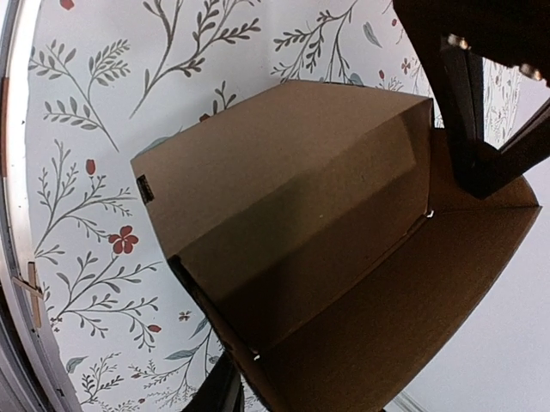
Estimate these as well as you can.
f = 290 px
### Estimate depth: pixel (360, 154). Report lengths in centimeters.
9.0 centimeters

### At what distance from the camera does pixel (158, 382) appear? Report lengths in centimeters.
21.8 centimeters

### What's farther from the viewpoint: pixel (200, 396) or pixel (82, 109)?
pixel (82, 109)

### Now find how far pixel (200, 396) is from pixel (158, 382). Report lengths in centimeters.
21.3 centimeters

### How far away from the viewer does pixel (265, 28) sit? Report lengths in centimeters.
15.3 centimeters

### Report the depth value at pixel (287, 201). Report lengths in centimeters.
8.2 centimeters

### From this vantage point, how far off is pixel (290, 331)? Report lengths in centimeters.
9.7 centimeters

